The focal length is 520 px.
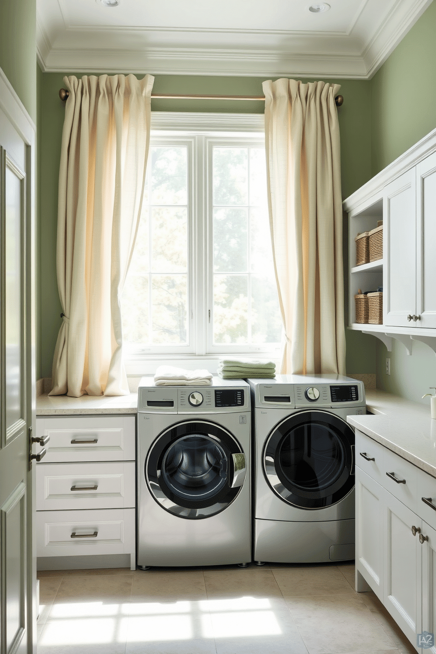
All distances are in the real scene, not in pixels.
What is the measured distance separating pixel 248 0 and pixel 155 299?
5.73 ft

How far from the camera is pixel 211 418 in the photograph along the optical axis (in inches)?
103

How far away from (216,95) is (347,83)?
0.86 meters

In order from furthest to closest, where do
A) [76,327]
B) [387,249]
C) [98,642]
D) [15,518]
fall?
[76,327] > [387,249] > [98,642] > [15,518]

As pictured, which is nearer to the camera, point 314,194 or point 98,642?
point 98,642

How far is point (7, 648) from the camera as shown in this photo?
144 cm

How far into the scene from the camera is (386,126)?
3.09 meters

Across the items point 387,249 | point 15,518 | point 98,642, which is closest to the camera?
point 15,518

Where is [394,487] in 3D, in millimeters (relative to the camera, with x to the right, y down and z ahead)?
(653, 596, 1917)

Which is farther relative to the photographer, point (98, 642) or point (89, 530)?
point (89, 530)

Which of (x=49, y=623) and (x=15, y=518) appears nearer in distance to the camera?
(x=15, y=518)

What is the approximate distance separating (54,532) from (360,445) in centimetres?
158

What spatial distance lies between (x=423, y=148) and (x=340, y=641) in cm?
198

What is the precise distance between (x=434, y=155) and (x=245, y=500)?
6.03ft

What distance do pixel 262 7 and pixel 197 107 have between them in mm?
677

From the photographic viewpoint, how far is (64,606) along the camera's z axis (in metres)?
2.30

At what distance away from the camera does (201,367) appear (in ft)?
10.9

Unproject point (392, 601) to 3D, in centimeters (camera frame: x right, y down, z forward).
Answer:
(65, 103, 194)

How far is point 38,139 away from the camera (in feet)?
10.2

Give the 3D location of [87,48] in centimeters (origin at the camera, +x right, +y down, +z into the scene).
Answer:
(-78, -166, 308)

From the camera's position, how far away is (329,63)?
325cm

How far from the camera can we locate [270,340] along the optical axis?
3391mm

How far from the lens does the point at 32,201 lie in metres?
1.71
